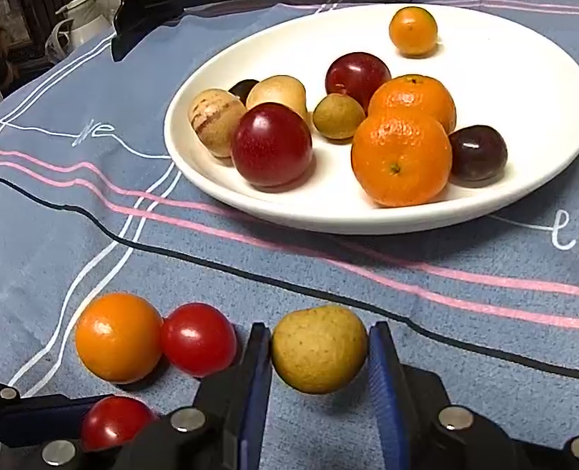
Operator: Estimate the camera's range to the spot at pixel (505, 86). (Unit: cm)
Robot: 25 cm.
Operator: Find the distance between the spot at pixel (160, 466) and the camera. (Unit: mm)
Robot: 67 mm.
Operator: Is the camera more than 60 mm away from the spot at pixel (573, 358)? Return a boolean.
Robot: True
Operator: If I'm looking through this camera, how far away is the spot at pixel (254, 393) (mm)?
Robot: 95 mm.
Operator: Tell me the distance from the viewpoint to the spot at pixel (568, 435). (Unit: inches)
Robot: 4 in.
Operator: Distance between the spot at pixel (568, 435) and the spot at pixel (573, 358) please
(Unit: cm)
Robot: 3 cm.
